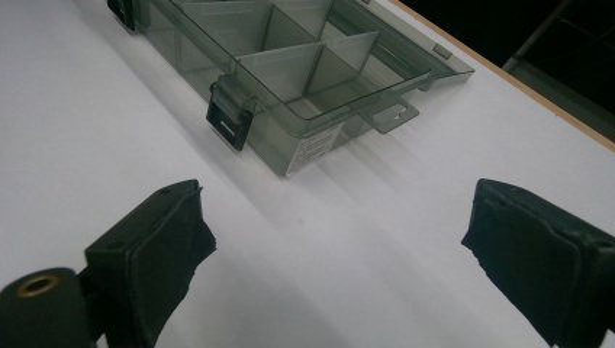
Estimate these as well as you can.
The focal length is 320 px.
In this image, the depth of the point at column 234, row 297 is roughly 12 centimeters.
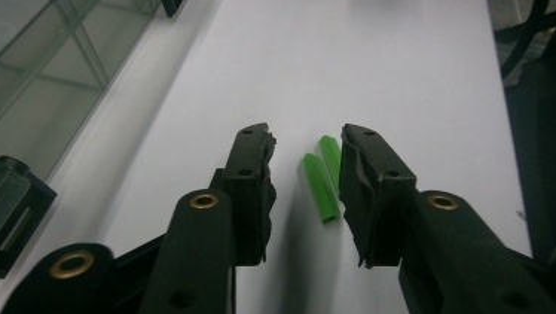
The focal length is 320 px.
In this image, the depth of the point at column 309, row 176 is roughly 12 centimeters.
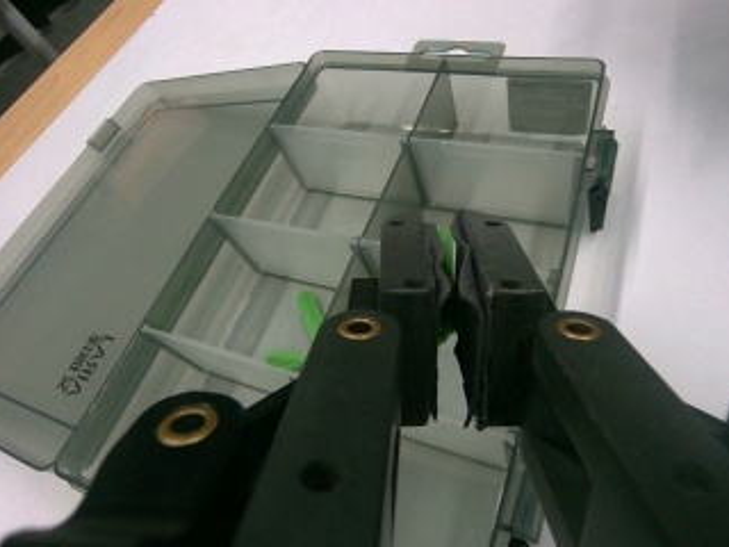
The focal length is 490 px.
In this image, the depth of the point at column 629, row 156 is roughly 20 centimeters.
